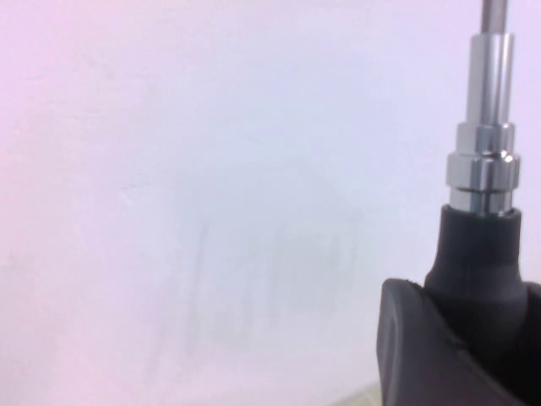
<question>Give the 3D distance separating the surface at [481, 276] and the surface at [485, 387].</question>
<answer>3.3 cm</answer>
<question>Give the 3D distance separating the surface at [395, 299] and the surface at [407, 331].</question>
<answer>1.5 cm</answer>
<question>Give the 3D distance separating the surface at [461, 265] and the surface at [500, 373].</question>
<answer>2.4 cm</answer>
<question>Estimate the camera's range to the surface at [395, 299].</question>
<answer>10.0 cm</answer>
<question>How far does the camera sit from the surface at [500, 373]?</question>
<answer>10.2 cm</answer>
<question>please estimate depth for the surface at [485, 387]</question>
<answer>6.7 cm</answer>
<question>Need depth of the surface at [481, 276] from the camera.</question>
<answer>9.7 cm</answer>
